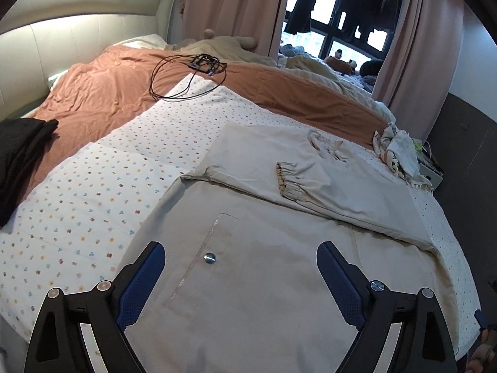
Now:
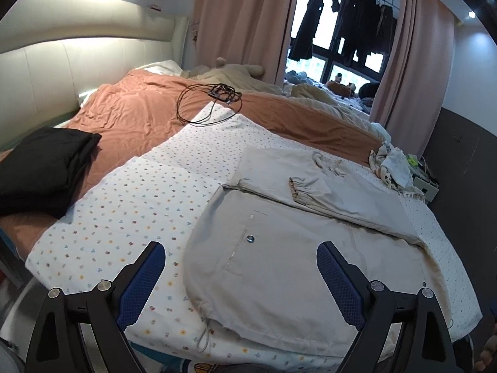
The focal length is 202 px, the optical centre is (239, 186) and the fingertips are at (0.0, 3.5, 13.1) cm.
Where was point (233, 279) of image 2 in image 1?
[176, 323]
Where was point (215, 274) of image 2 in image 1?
[150, 315]
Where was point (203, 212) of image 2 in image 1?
[148, 217]
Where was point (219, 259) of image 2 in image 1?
[159, 292]
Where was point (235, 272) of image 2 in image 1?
[180, 312]
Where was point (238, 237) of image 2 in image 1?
[192, 256]
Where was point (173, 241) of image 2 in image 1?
[108, 259]
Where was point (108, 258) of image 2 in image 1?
[38, 279]
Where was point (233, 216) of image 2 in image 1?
[190, 221]
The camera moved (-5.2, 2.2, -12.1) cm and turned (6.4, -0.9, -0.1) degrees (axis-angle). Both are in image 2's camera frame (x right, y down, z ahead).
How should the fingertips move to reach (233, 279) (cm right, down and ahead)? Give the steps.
Same point in image 1: (176, 323)
Lens distortion: too large to triangulate
Depth by eye ≈ 26.4 cm
Right of the camera ≈ -0.8 cm
Down from the camera ≈ 13.2 cm
Offset = (right, down, depth) − fingertips = (-0.8, 13.2, 26.4) − (0.0, 3.5, 13.1) = (-0.8, 9.7, 13.3) cm
Is that point where the fingertips would close? no
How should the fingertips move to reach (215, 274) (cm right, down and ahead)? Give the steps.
Same point in image 1: (150, 315)
Lens distortion: too large to triangulate
Depth by eye ≈ 26.2 cm
Right of the camera ≈ -3.3 cm
Down from the camera ≈ 12.2 cm
Offset = (right, down, depth) − fingertips = (-3.3, 12.2, 26.2) − (0.0, 3.5, 13.1) = (-3.3, 8.7, 13.1) cm
Is that point where the fingertips would close? no
